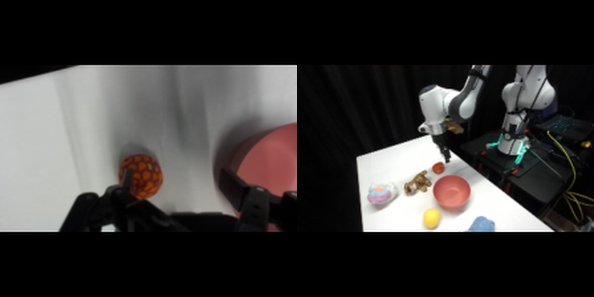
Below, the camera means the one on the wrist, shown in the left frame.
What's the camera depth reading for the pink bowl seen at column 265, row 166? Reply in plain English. The picture puts the pink bowl seen at column 265, row 166 at a depth of 25.9 cm.
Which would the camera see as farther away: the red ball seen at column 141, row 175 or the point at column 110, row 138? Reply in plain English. From the camera's viewpoint, the farther of the red ball seen at column 141, row 175 and the point at column 110, row 138 is the point at column 110, row 138.
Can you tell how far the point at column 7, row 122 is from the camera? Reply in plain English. From the lens, the point at column 7, row 122 is about 25.6 cm away.
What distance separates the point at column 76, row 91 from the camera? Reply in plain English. The point at column 76, row 91 appears at a camera distance of 24.7 cm.
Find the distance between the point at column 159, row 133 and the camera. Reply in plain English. The distance between the lens and the point at column 159, row 133 is 25.5 cm.
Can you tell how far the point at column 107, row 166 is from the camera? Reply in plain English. The camera depth at the point at column 107, row 166 is 26.5 cm.
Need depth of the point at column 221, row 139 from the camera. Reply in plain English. The picture puts the point at column 221, row 139 at a depth of 25.6 cm.
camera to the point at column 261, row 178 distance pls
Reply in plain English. The range from the camera to the point at column 261, row 178 is 26.2 cm.
